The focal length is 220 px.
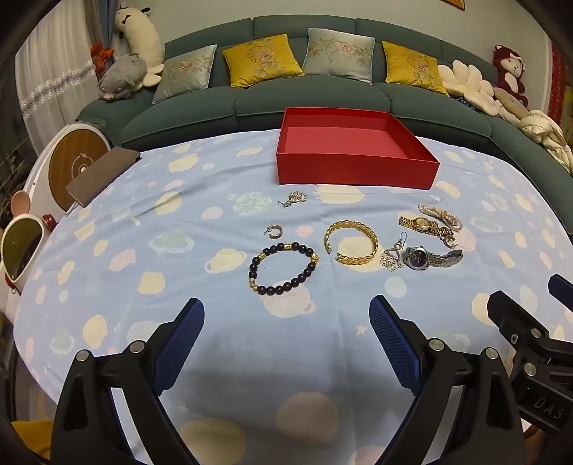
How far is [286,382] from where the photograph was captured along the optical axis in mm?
146

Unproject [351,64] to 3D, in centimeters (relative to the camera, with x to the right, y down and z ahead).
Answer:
(36.2, -100.4, 93.1)

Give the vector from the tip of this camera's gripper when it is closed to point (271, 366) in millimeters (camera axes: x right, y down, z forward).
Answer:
(-12, 65, 25)

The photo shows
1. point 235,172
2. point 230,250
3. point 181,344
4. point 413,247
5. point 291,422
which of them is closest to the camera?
point 181,344

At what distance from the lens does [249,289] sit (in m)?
0.20

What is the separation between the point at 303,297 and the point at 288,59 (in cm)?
135.7

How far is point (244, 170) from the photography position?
341mm

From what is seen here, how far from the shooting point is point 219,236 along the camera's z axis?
0.827 feet

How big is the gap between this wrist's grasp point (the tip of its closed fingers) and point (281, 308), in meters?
0.06

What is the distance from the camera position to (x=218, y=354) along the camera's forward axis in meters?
0.16

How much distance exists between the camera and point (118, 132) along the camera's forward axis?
2.874 ft

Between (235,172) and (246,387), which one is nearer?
(246,387)

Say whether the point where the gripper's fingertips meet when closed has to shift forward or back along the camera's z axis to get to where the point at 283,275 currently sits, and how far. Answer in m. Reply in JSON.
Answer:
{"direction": "forward", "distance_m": 0.082}

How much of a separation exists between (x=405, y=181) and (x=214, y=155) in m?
0.34

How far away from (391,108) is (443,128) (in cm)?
29.5

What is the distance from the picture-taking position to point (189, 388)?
0.459 feet

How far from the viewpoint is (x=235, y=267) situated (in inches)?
8.74

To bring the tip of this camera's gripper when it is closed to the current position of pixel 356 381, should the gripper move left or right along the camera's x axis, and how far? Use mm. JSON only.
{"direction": "right", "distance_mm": 53}

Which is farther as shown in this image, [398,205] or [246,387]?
[398,205]

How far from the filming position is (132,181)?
0.37 meters

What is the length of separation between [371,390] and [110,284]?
11.85 inches

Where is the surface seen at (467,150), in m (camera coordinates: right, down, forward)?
(0.468, -0.235, 0.400)

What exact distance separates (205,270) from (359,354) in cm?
16.9

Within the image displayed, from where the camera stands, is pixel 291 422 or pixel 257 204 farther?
pixel 257 204

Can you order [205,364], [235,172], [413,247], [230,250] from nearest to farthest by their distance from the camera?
[205,364] → [413,247] → [230,250] → [235,172]

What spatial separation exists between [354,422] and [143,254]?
286mm

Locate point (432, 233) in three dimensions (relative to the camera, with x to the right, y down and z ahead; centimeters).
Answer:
(17.9, -0.9, 23.4)
